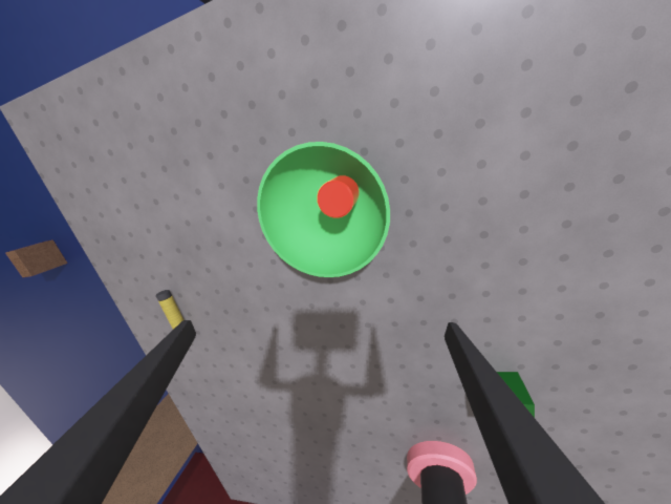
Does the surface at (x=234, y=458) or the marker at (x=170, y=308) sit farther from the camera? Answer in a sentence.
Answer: Ranking the surface at (x=234, y=458) and the marker at (x=170, y=308) by depth, the farther comes out as the surface at (x=234, y=458).
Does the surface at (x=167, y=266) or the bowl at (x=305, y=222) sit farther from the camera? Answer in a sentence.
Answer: Ranking the surface at (x=167, y=266) and the bowl at (x=305, y=222) by depth, the farther comes out as the surface at (x=167, y=266).
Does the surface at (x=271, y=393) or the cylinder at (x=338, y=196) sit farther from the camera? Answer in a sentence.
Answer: Ranking the surface at (x=271, y=393) and the cylinder at (x=338, y=196) by depth, the farther comes out as the surface at (x=271, y=393).
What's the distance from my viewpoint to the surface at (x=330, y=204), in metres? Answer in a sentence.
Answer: Seen from the camera, the surface at (x=330, y=204) lies at a depth of 0.223 metres.
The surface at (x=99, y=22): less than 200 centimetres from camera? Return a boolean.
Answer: true
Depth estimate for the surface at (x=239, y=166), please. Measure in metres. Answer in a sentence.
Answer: The distance from the camera to the surface at (x=239, y=166) is 0.274 metres.
